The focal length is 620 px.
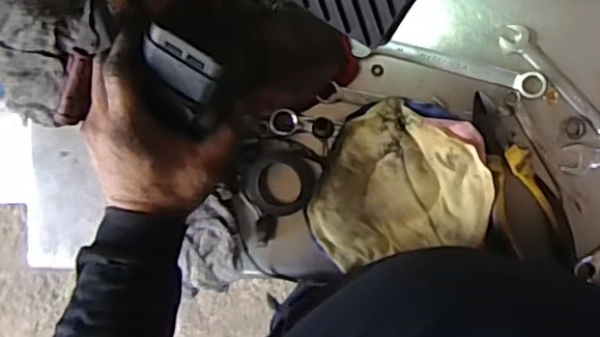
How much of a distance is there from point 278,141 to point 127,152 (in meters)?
0.150

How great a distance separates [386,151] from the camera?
0.515 m

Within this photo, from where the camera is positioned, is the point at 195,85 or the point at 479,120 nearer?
the point at 195,85

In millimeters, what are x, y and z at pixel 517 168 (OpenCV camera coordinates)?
(174, 0, 489)

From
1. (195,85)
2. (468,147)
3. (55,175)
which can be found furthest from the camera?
(55,175)

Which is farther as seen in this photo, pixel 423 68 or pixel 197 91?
pixel 423 68

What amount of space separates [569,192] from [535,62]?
0.110 metres

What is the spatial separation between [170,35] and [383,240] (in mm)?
250

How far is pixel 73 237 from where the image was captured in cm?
61.3

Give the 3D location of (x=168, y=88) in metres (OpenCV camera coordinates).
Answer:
(-0.091, -0.056, 0.440)

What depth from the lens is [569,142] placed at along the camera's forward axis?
49.3 cm

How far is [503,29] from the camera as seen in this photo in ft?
1.638

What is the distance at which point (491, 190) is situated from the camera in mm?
496

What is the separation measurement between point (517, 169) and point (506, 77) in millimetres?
76

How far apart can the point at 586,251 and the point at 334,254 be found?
0.210m

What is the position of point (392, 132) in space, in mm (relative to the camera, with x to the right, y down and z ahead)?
(77, -30, 510)

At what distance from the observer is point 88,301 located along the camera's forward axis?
454mm

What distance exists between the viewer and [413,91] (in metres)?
0.523

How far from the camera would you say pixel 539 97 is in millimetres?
492

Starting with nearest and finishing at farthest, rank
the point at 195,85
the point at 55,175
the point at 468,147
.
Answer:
the point at 195,85 < the point at 468,147 < the point at 55,175

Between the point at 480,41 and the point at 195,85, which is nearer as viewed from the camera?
the point at 195,85

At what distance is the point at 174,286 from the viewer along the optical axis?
0.487 m
